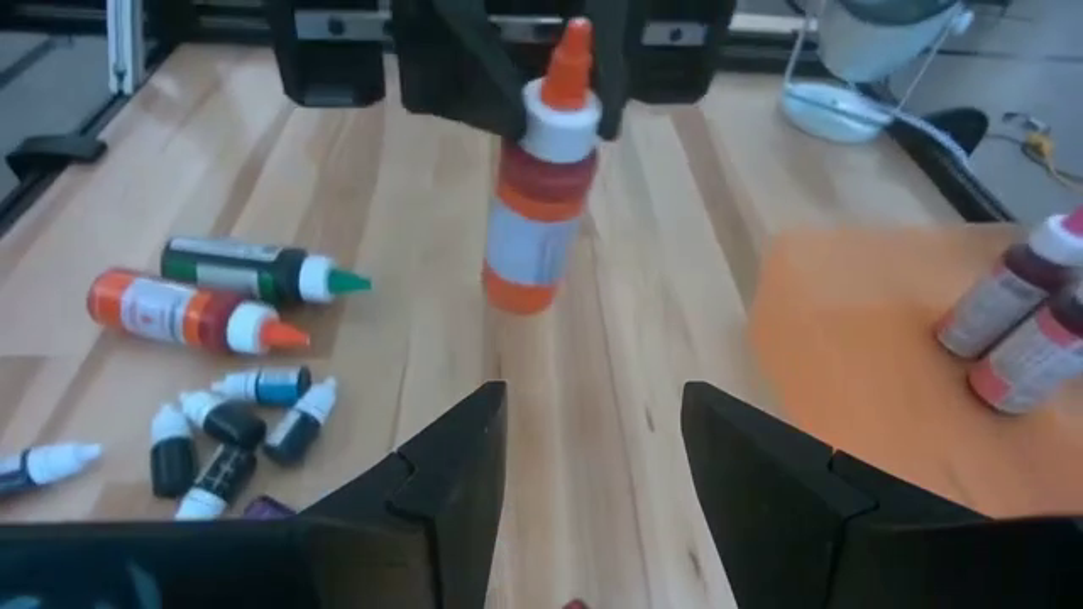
width across the small bottle at <166, 312>: 0.030 m
Euclidean the small bottle at <166, 312>–the pink-capped bottle at <1028, 278>: 0.475 m
the small bottle at <166, 312> z-depth: 0.292 m
